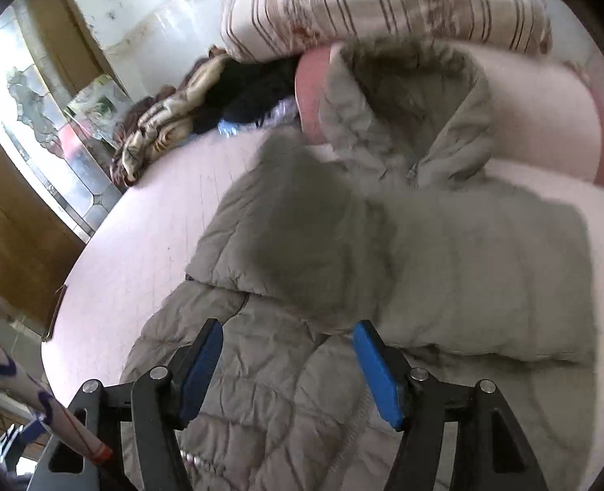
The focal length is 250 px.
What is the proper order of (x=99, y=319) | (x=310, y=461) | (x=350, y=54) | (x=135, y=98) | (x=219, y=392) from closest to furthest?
(x=310, y=461), (x=219, y=392), (x=350, y=54), (x=99, y=319), (x=135, y=98)

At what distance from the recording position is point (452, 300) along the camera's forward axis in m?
0.228

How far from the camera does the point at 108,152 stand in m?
0.795

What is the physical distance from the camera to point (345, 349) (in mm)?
227

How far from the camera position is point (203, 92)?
0.605m

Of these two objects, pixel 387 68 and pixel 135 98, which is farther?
pixel 135 98

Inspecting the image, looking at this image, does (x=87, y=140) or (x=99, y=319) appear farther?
(x=87, y=140)

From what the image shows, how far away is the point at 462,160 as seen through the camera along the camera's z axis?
0.987 ft

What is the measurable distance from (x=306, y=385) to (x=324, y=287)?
0.104 m

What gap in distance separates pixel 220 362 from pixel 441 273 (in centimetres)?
26.5

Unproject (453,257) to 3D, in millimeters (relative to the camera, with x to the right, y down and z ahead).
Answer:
(179, 13, 258)

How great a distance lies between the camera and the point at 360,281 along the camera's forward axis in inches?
10.61

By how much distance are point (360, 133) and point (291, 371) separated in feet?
1.145

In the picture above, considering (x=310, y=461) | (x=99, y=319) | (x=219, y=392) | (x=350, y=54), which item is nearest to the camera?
(x=310, y=461)

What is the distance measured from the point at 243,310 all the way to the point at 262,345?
0.051 metres

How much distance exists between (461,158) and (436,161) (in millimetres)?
42

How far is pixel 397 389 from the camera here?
0.066 metres

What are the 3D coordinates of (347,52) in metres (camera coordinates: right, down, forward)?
(0.077, -0.306, 0.307)

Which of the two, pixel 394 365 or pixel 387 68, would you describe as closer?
pixel 394 365

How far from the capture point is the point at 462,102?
30.7 centimetres

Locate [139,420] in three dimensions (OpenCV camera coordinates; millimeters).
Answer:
(-43, 46, 44)

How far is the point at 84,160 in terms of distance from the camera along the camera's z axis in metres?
0.710

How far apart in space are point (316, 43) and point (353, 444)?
700 millimetres
